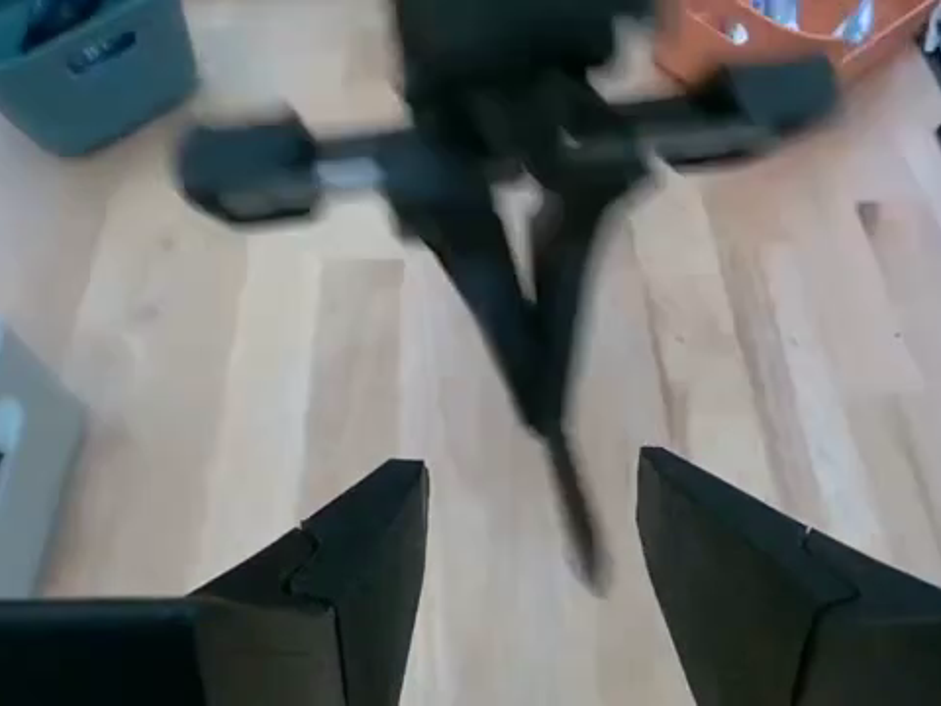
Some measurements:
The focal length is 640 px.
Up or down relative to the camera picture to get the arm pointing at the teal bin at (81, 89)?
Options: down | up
up
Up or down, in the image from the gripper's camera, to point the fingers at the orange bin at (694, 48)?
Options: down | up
up
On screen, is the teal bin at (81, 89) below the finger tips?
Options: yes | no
no
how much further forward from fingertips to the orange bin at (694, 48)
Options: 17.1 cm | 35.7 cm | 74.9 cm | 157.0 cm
35.7 cm
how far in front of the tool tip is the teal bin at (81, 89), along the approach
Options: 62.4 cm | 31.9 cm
31.9 cm
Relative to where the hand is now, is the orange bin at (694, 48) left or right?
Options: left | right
right
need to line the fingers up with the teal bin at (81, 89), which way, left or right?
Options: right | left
left
